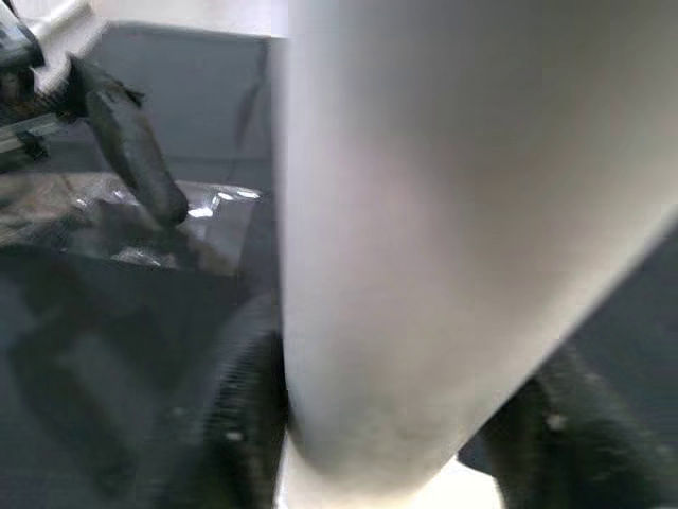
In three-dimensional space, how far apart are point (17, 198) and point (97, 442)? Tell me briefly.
Measured point to point, point (17, 198) and point (97, 442) are 16.0 centimeters apart.
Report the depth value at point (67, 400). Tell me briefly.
Point (67, 400) is at a depth of 17.7 centimeters.
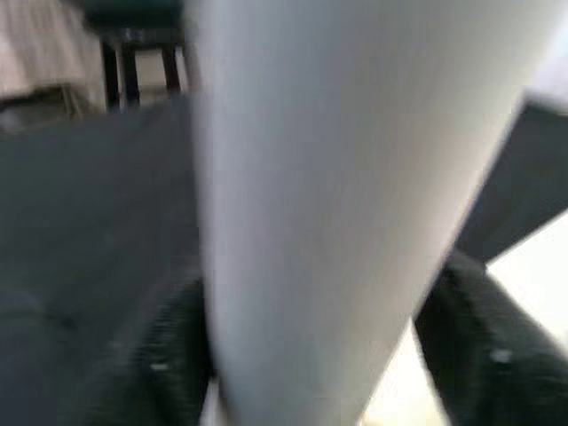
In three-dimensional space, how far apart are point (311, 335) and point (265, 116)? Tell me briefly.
Measured point to point, point (311, 335) and point (265, 116) are 3.6 centimeters apart.
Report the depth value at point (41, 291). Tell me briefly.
Point (41, 291) is at a depth of 20.2 centimeters.
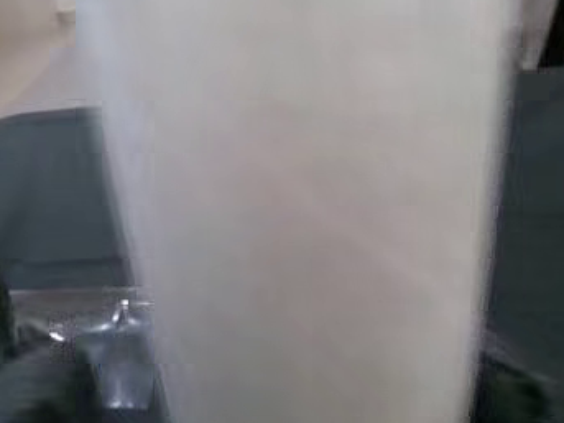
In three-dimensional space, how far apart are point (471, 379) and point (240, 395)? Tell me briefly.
Measured point to point, point (471, 379) and point (240, 395) are 2.6 centimeters apart.
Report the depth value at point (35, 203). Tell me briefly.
Point (35, 203) is at a depth of 37.9 centimeters.
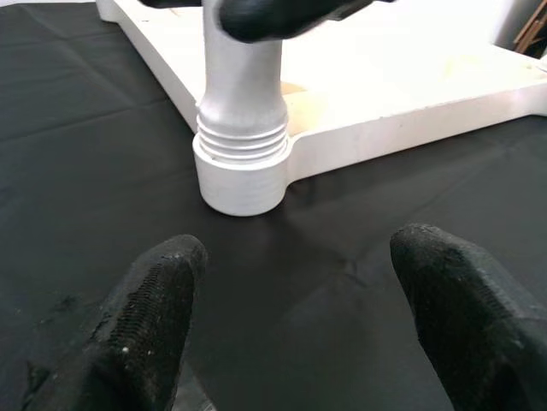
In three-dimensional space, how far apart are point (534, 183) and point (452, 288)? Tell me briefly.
Measured point to point, point (534, 183) and point (452, 288) are 26.8 centimeters apart.
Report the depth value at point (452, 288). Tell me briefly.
Point (452, 288) is at a depth of 7.2 centimeters.
